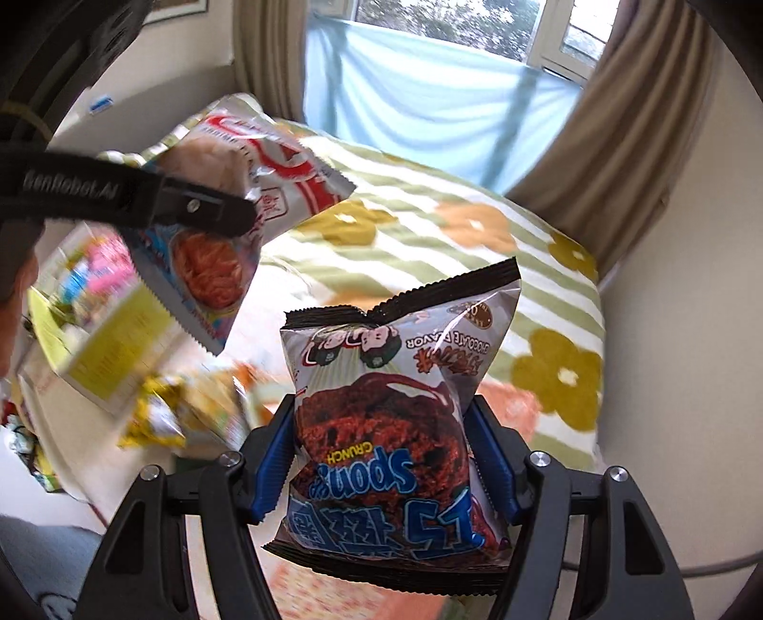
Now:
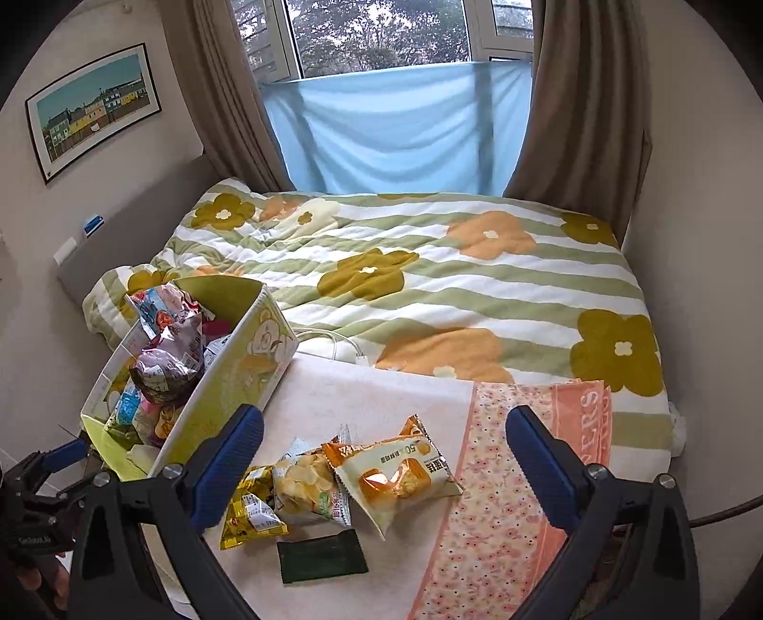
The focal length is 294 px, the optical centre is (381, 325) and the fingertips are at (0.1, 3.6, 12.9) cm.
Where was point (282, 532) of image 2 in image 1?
[178, 444]
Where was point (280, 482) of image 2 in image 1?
[187, 390]
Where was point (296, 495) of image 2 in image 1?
[198, 407]
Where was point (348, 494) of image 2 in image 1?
[246, 420]
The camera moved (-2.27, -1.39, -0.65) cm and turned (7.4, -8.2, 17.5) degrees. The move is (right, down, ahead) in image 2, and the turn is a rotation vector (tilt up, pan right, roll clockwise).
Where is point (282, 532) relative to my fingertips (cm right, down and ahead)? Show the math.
In image 1: (178, 444)
Lens distortion: too large to triangulate
Estimated depth ≈ 23.4 cm
Right of the camera ≈ -10.2 cm
Down from the camera ≈ 21.4 cm
From the fingertips = (right, down, depth) - fingertips = (-10.2, 21.4, 23.4) - (0.1, 3.6, 12.9) = (-10.3, 17.8, 10.5) cm
Would closing now pinch that exact spot? no
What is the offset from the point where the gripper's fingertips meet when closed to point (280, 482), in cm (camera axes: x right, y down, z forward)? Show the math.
In image 1: (187, 390)
Lens distortion: too large to triangulate
Estimated depth ≈ 25.6 cm
Right of the camera ≈ -10.4 cm
Down from the camera ≈ 16.1 cm
From the fingertips = (right, down, depth) - fingertips = (-10.4, 16.1, 25.6) - (0.1, 3.6, 12.9) = (-10.5, 12.5, 12.7) cm
Would closing now pinch that exact spot? no
